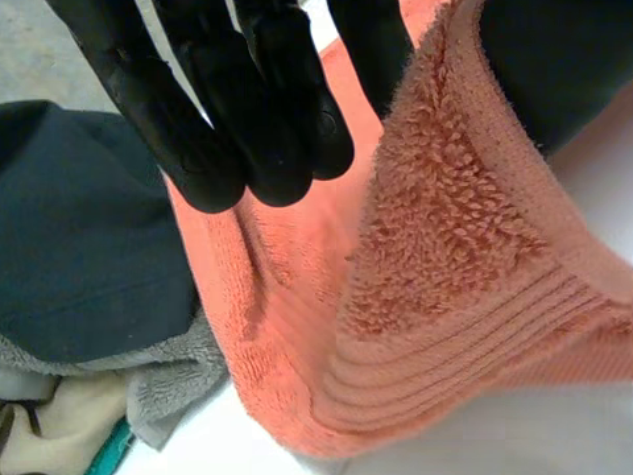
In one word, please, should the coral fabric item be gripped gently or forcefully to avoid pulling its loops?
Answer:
Gently
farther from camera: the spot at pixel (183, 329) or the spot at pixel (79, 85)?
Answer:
the spot at pixel (79, 85)
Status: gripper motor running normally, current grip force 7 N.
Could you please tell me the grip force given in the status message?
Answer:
It is 7 N.
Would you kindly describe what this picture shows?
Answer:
Black robotic fingers are at a coral towel on a white surface, with dark, grey, beige and teal fabric items lying to the left.
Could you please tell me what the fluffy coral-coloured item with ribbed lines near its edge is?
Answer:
It is a terry cloth towel.
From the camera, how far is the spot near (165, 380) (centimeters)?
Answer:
27.8 cm
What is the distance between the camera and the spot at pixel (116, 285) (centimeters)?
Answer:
28.1 cm
